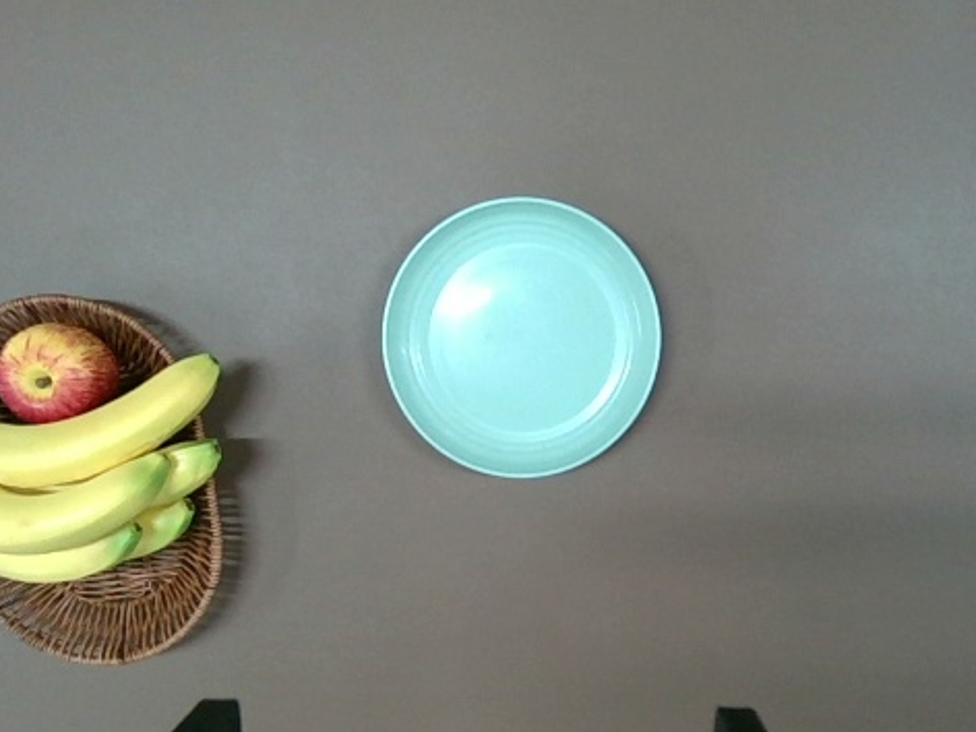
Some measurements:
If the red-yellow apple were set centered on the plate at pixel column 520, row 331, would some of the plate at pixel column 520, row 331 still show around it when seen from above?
yes
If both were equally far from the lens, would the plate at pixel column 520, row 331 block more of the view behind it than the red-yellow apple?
yes
